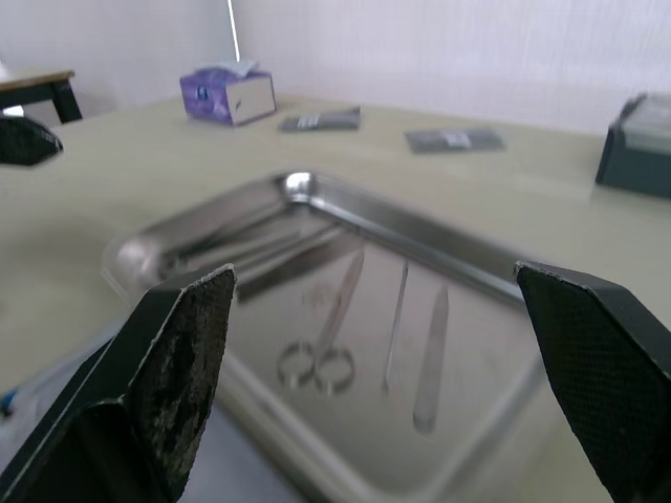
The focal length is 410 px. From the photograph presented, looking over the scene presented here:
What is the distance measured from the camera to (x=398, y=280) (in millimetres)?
302

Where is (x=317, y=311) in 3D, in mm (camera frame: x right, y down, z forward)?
(-12, 42, 277)

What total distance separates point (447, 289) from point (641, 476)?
229 millimetres

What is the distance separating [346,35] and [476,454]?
777 millimetres

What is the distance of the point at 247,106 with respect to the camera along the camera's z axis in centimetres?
63.4

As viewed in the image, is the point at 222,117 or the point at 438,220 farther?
the point at 222,117

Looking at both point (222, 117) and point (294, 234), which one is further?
point (222, 117)

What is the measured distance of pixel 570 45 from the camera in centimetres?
58.5

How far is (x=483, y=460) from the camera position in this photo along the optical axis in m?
0.175

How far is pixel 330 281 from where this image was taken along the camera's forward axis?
30.6 cm

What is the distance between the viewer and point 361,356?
24.2 cm

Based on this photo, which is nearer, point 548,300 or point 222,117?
point 548,300

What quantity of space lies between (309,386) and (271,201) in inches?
8.37

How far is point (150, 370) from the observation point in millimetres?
60

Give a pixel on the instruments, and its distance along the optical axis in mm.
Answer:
(340, 313), 275 mm

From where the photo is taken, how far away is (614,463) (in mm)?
67

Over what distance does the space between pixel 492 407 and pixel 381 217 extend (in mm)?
187

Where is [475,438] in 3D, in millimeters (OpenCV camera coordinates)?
(66, 89, 192)
